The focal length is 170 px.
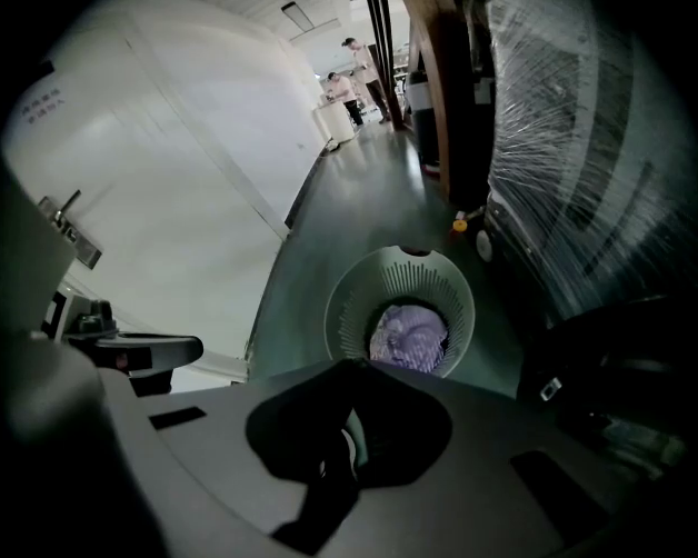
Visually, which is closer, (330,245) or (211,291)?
(211,291)

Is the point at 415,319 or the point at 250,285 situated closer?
the point at 415,319

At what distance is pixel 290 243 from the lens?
120.4 centimetres

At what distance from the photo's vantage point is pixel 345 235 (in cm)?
101.1

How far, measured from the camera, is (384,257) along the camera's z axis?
45.5 centimetres

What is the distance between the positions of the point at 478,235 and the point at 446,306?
0.368 meters

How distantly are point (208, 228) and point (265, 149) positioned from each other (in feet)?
3.001

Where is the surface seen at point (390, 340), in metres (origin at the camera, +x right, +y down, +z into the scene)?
(0.125, 0.187, 0.482)

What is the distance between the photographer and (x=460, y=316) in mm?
354

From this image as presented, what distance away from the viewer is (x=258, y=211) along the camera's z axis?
1022 millimetres

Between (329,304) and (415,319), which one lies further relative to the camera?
(415,319)

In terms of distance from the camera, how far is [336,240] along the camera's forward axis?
101.7 centimetres

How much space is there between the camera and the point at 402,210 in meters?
0.933

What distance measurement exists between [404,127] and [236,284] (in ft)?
9.225

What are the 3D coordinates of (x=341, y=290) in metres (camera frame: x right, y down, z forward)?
(-0.019, 0.031, 0.442)

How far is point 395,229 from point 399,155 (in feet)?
3.678

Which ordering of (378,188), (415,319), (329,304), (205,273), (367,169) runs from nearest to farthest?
(329,304) → (415,319) → (205,273) → (378,188) → (367,169)

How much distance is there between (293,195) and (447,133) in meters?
1.339

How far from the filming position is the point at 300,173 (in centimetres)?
161.1

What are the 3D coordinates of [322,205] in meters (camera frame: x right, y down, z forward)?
(-0.222, -0.624, 1.342)

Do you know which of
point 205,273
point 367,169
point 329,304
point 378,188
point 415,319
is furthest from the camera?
point 367,169

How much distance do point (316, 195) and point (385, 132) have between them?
5.633ft

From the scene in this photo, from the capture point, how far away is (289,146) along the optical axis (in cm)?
145.4
